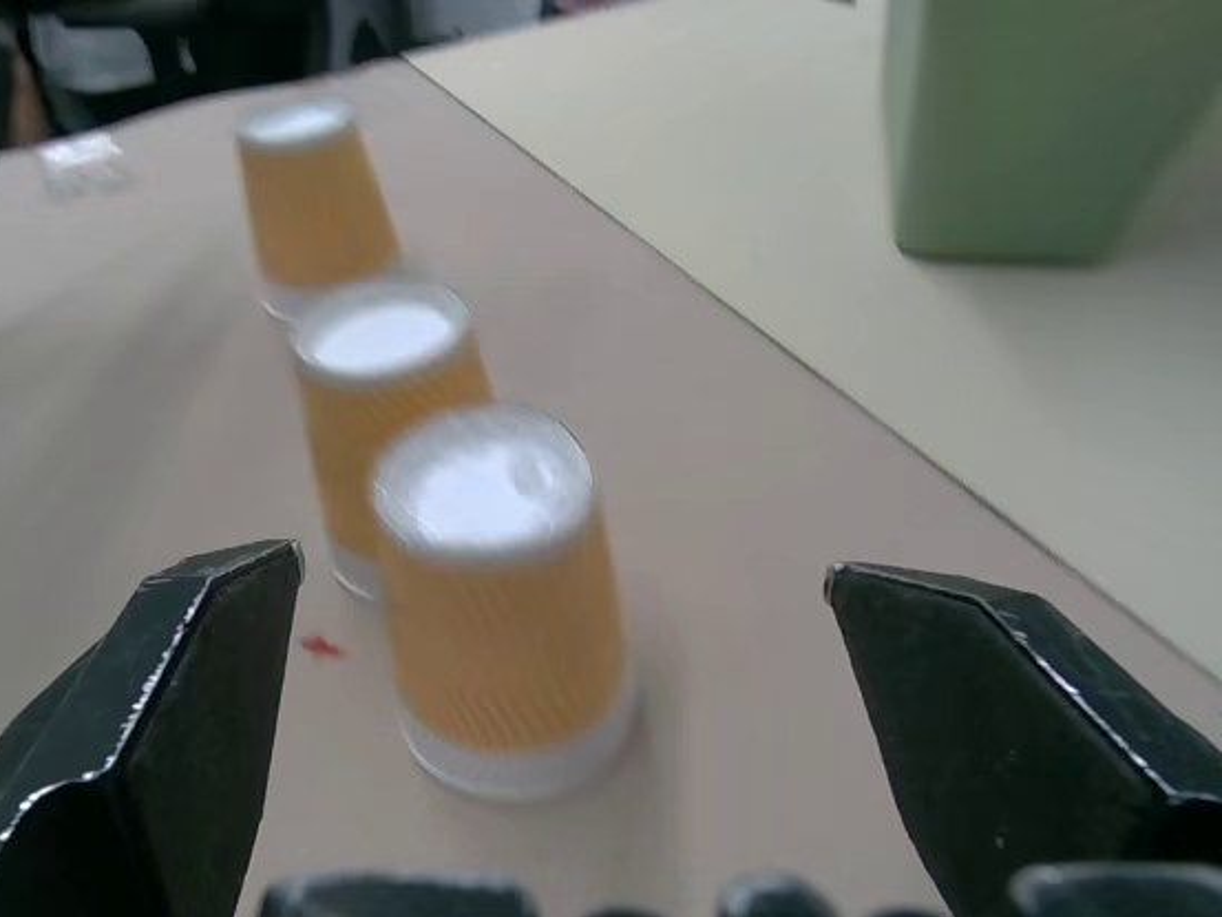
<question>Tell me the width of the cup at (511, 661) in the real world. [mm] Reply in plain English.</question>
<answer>To fit around the cup at (511, 661), the fingers should spread 57 mm.</answer>
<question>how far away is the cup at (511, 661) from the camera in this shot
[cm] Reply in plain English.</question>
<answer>The camera is separated from the cup at (511, 661) by 20.2 cm.</answer>
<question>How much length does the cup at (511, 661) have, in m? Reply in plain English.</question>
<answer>At full length, the cup at (511, 661) measures close to 0.104 m.</answer>
